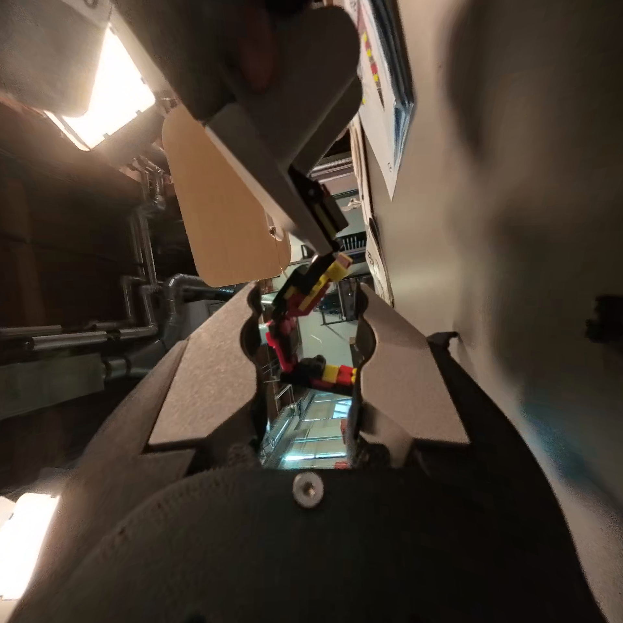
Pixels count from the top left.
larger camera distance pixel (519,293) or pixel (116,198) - Pixel (116,198)
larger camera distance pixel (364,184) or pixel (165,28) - Pixel (364,184)
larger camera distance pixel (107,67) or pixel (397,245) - Pixel (107,67)
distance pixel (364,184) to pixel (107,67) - 79.1 centimeters
